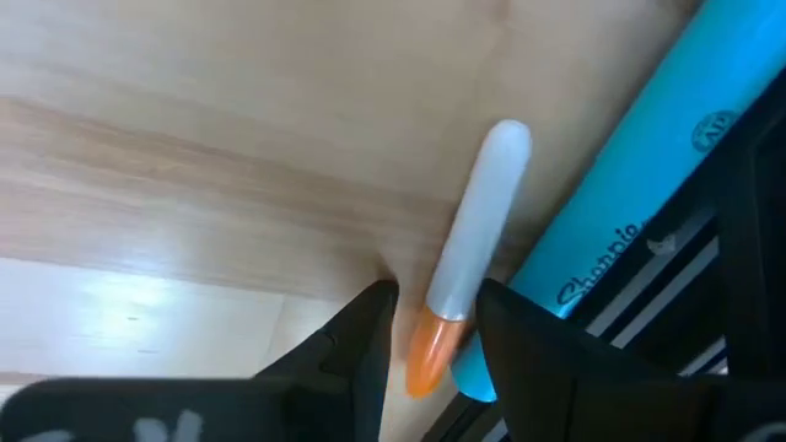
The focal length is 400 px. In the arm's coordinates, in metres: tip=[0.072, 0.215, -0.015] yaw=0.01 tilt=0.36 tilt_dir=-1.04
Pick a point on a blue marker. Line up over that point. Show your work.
Blue marker: at (614, 210)
Going straight down, the gripper lands at: (433, 290)
Gap right in the picture ≈ 0.034 m
Gap up in the picture ≈ 0.032 m
Picture right, in the arm's axes = (cos(yaw), sin(yaw)) = (cos(0.01), sin(0.01)) = (1.000, 0.010)
Picture up, in the arm's axes = (-sin(yaw), cos(yaw)) = (-0.010, 1.000)
Move = gap right × picture right + gap up × picture up = 0.034 × (1.000, 0.010) + 0.032 × (-0.010, 1.000) = (0.034, 0.032) m
Goal = tip + move = (0.072, 0.215) + (0.034, 0.032) = (0.106, 0.247) m
Distance to move = √(0.034² + 0.032²) = 0.047 m
Lined up before moving (within 0.02 m)? 0.047 ≥ 0.02, so no
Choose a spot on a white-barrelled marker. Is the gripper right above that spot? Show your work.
White-barrelled marker: at (473, 251)
Going straight down, the gripper lands at: (433, 290)
Gap right in the picture ≈ 0.007 m
Gap up in the picture ≈ 0.018 m
Picture right, in the arm's axes = (cos(yaw), sin(yaw)) = (cos(0.01), sin(0.01)) = (1.000, 0.010)
Picture up, in the arm's axes = (-sin(yaw), cos(yaw)) = (-0.010, 1.000)
Move = gap right × picture right + gap up × picture up = 0.007 × (1.000, 0.010) + 0.018 × (-0.010, 1.000) = (0.007, 0.018) m
Goal = tip + move = (0.072, 0.215) + (0.007, 0.018) = (0.079, 0.233) m
Distance to move = √(0.007² + 0.018²) = 0.019 m
Lined up (within 0.02 m)? 0.019 < 0.02, so yes
